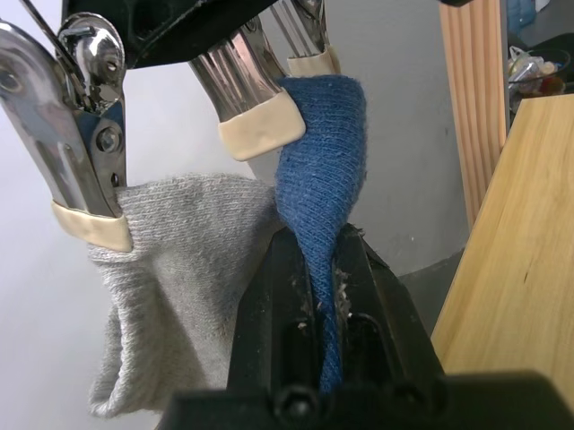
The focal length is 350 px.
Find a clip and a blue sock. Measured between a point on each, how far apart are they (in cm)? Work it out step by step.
Clip: pixel (256, 126), depth ≈ 8.0 cm
Blue sock: pixel (326, 151), depth ≈ 7.8 cm
Gap in the image plane ≈ 1.7 cm
Depth gap = 8.0 - 7.8 = 0.2 cm
Distance = √(gap in the image plane² + depth gap²) = √(1.7² + 0.2²) = 1.7 cm
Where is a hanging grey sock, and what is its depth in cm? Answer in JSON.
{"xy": [170, 268], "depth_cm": 8.2}
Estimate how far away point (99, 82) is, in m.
0.070
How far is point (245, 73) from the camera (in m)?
0.076
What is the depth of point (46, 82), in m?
0.067
